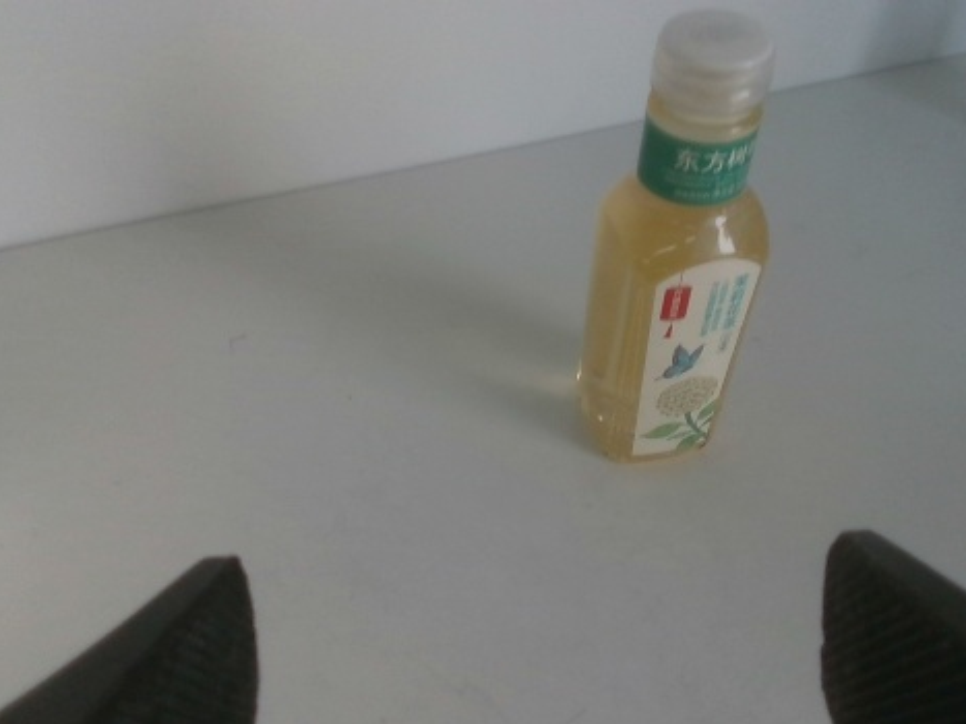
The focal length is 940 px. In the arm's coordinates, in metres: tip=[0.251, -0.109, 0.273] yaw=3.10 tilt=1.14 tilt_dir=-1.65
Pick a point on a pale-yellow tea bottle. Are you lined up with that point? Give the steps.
Pale-yellow tea bottle: at (685, 238)
Spot straight below the gripper: below the picture
Gap right in the picture ≈ 0.065 m
Gap up in the picture ≈ 0.207 m
Picture right, in the arm's axes = (cos(yaw), sin(yaw)) = (cos(3.10), sin(3.10)) = (-0.999, 0.042)
Picture up, in the arm's axes = (-sin(yaw), cos(yaw)) = (-0.042, -0.999)
Move = gap right · picture right + gap up · picture up = 0.065 · (-0.999, 0.042) + 0.207 · (-0.042, -0.999) = (-0.074, -0.204) m
New position = tip + move = (0.251, -0.109) + (-0.074, -0.204) = (0.177, -0.313) m
Distance to move = √((-0.074)² + (-0.204)²) = 0.217 m
Lined up (within 0.02 m)? 0.217 ≥ 0.02, so no
